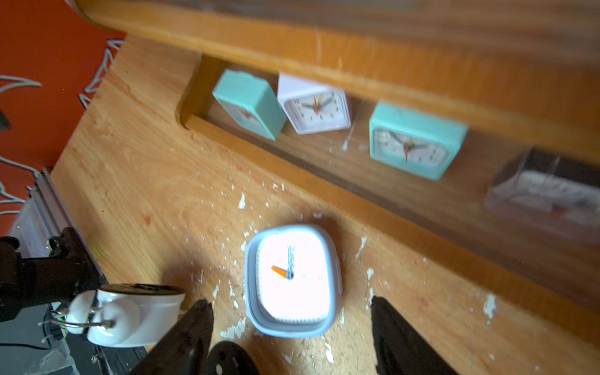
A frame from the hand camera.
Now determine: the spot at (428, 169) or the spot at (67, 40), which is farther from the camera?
The spot at (67, 40)
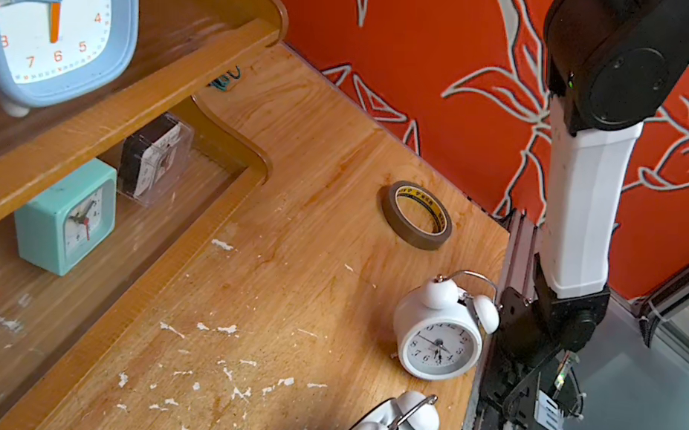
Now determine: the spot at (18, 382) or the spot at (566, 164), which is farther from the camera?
The spot at (566, 164)
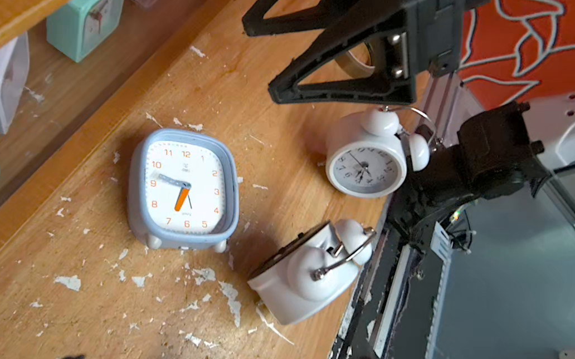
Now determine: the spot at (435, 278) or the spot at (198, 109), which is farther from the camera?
The spot at (435, 278)
